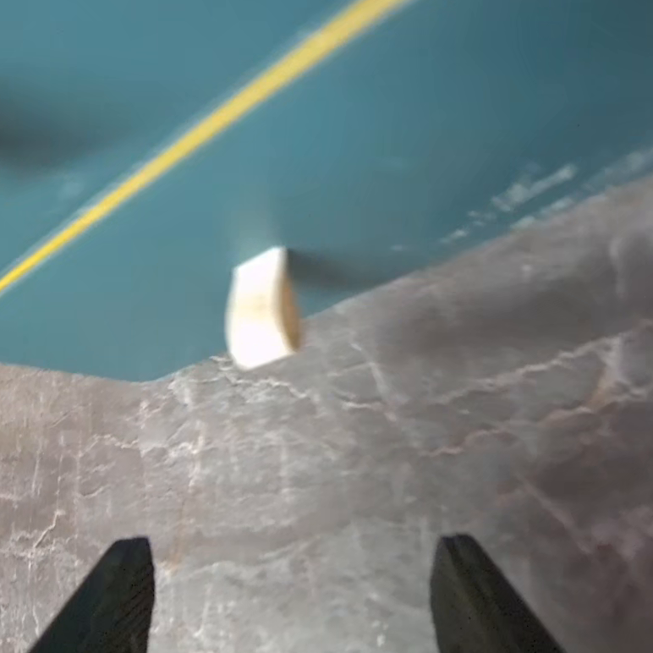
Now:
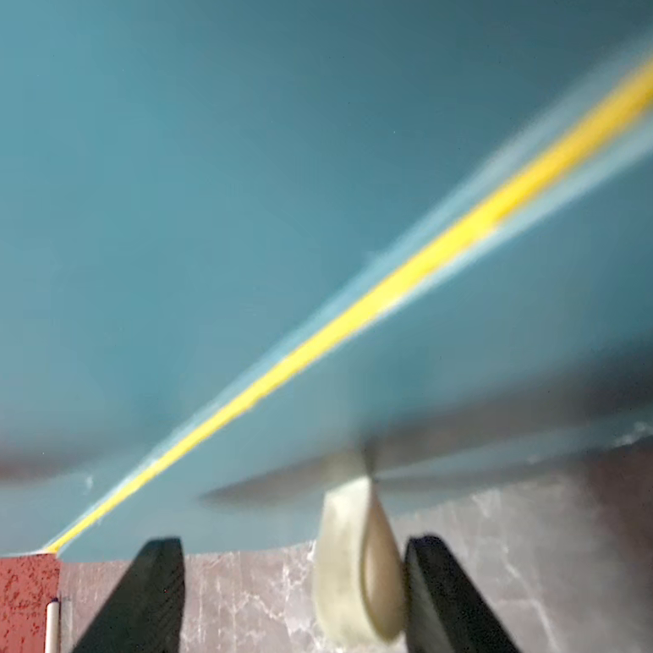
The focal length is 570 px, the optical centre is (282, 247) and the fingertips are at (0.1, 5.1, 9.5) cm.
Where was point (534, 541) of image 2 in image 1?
[375, 323]
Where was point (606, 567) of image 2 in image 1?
[426, 325]
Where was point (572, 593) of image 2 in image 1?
[398, 349]
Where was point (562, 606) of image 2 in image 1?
[390, 360]
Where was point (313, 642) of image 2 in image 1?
[168, 453]
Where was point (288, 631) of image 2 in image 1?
[142, 452]
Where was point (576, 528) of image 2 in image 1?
[407, 306]
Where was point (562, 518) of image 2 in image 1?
[398, 301]
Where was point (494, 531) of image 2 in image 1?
[345, 324]
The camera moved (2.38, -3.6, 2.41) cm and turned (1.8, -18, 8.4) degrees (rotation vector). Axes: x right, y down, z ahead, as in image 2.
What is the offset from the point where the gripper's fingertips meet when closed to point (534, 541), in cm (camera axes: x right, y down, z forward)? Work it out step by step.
Match in image 1: (375, 323)
Lens distortion: small
Corrected for the turn = (375, 323) rotated by (-1.8, 18, -8.4) degrees = (589, 321)
Parallax in y = 321 - 541 = -220 px
Pixels from centre = 321 - 247 = 74 px
Depth = (focal length * move down - pixels from centre * move ahead) / parallax = (570 * (-3.6) - 74 * 2.41) / (-220) = (-2052 - 178.34) / (-220) = -2230.34 / (-220) = 10.1 cm
Right of the camera ≈ 4.5 cm
Down from the camera ≈ 4.9 cm
From the fingertips = (right, down, depth) - fingertips = (4.5, 4.9, 10.1) - (0.1, 5.1, 9.5) = (4.4, -0.2, 0.6) cm
If I closed now, would that point be between the fingertips? maybe
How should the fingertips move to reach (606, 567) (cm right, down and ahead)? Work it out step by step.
Match in image 1: (426, 325)
Lens distortion: small
Corrected for the turn = (426, 325) rotated by (-1.8, 18, -8.4) degrees = (655, 317)
Parallax in y = 317 - 567 = -250 px
Pixels from centre = 317 - 247 = 70 px
Depth = (focal length * move down - pixels from centre * move ahead) / parallax = (570 * (-3.6) - 70 * 2.41) / (-250) = (-2052 - 168.7) / (-250) = -2220.7 / (-250) = 8.9 cm
Right of the camera ≈ 5.1 cm
Down from the camera ≈ 4.7 cm
From the fingertips = (right, down, depth) - fingertips = (5.1, 4.7, 8.9) - (0.1, 5.1, 9.5) = (5.0, -0.4, -0.6) cm
If I closed now, would that point be between the fingertips? maybe
